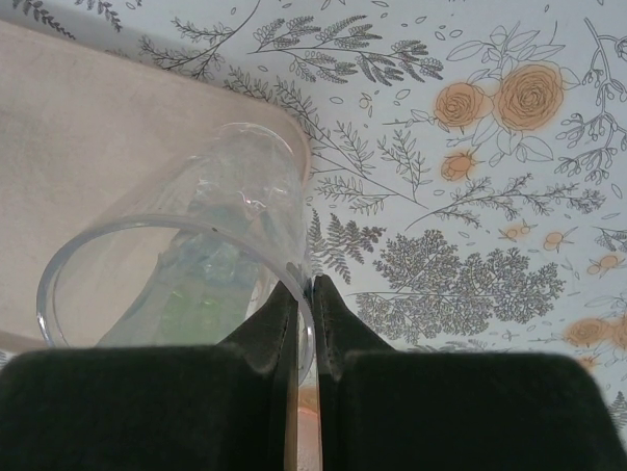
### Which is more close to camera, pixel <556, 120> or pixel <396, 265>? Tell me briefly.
The nearer to the camera, of pixel <556, 120> and pixel <396, 265>, is pixel <556, 120>.

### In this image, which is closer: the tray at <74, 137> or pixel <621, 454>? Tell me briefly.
Between the tray at <74, 137> and pixel <621, 454>, the one more in the foreground is pixel <621, 454>.

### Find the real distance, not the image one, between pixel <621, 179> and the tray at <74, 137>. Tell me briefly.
A string stretched from pixel <621, 179> to the tray at <74, 137> would measure 356 millimeters.

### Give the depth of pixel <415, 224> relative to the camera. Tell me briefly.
Along the camera's viewing axis, pixel <415, 224> is 286 millimeters out.

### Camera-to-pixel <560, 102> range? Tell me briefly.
Seen from the camera, pixel <560, 102> lies at a depth of 240 millimeters.

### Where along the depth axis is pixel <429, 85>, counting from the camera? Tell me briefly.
The range from the camera to pixel <429, 85> is 239 millimeters.

